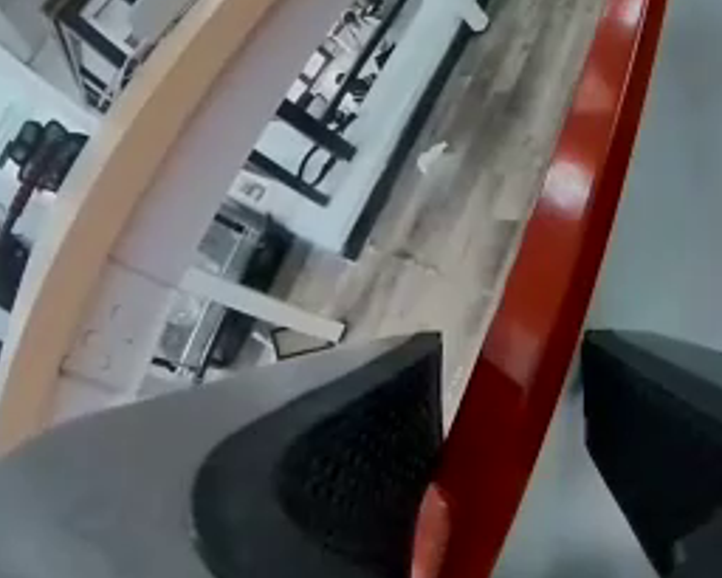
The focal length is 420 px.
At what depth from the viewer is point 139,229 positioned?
0.249 m

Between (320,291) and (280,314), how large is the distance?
0.960 ft

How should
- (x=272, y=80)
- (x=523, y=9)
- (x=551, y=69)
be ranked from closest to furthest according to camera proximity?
(x=272, y=80) → (x=551, y=69) → (x=523, y=9)

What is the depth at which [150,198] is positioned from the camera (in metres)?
0.245

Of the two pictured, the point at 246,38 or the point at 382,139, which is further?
the point at 382,139

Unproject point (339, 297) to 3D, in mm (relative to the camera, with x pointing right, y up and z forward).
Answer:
(-62, -25, 1345)

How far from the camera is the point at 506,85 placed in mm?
1096

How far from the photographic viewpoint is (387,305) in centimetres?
118.7

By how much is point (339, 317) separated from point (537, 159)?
0.716 metres

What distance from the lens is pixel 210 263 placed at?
1564 mm

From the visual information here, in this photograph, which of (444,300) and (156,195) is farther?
(444,300)

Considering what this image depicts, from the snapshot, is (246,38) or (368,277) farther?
(368,277)

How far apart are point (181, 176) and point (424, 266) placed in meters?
0.913

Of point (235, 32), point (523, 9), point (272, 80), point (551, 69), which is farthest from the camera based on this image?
point (523, 9)

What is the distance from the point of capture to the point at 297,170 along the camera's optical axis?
1.611m

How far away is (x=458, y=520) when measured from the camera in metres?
0.097

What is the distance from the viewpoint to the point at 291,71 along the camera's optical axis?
10.84 inches

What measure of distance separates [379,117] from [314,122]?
0.781 ft

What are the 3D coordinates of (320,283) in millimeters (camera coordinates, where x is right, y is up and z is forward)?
(-129, 16, 1446)

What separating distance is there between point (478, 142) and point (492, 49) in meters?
0.388

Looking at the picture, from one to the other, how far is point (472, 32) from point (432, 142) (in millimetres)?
481

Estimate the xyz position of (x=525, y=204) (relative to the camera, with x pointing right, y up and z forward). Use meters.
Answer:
(0.376, 0.184, 0.936)

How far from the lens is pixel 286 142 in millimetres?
1687
